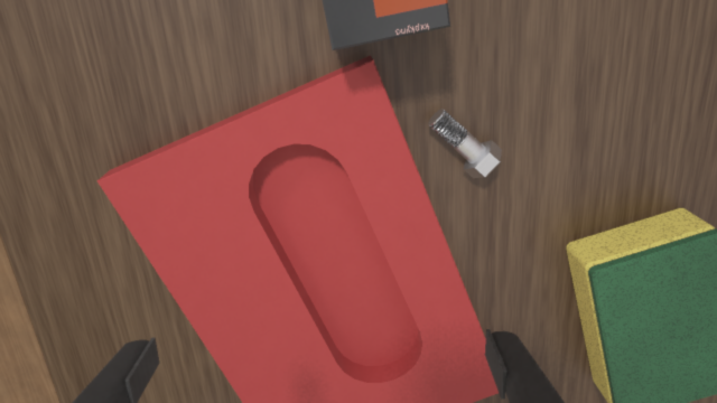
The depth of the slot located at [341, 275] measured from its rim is 1.3 centimetres.
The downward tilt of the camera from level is 68°.
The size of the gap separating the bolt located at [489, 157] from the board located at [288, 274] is 1.2 centimetres.
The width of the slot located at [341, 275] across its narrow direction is 4.5 centimetres.
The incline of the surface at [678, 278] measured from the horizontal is 0°.
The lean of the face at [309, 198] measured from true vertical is 90°.
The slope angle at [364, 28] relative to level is 0°.
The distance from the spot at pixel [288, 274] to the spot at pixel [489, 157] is 10.6 centimetres.
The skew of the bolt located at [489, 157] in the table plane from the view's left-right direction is 41°.
